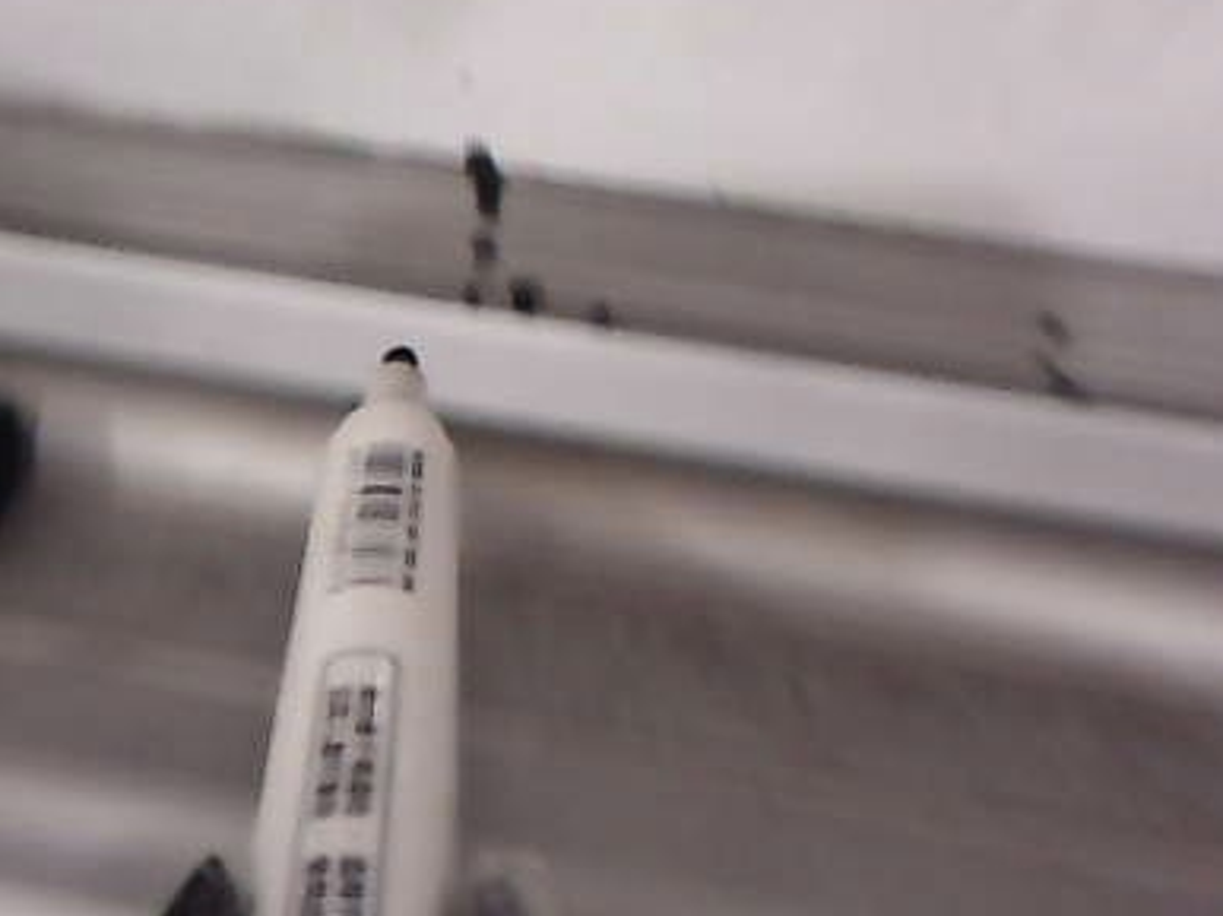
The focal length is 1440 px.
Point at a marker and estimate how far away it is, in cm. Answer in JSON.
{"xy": [350, 866], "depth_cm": 10.1}
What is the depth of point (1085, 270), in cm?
15.3
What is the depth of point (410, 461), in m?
0.141
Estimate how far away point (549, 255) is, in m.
0.163
